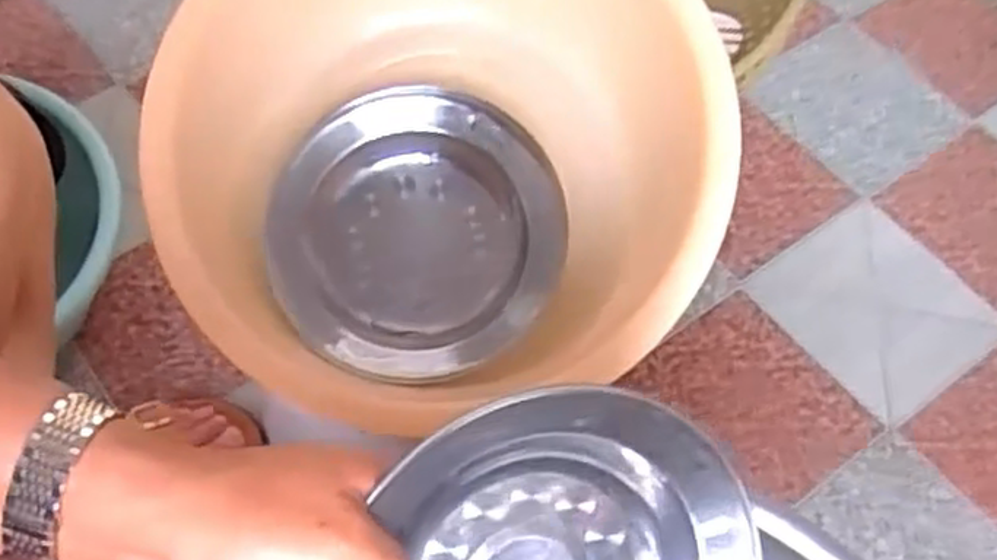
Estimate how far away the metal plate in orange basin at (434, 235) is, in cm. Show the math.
Edges: (262, 237), (568, 237)
Actual span ≈ 19.9 cm
Span in pixels = 568 − 262 = 306 px
Focal length ≈ 970 px
Distance from the camera = focal length × actual span ÷ span in pixels = 970 × 19.9 ÷ 306 = 63.1 cm
